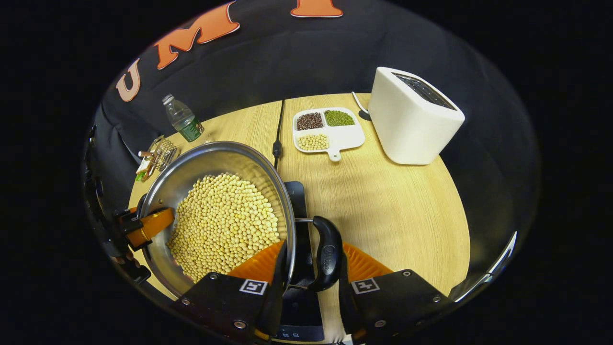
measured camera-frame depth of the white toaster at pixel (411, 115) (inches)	5.9
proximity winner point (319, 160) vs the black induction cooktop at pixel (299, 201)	black induction cooktop at pixel (299, 201)
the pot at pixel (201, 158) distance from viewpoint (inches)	7.8
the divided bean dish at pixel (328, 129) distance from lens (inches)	11.0
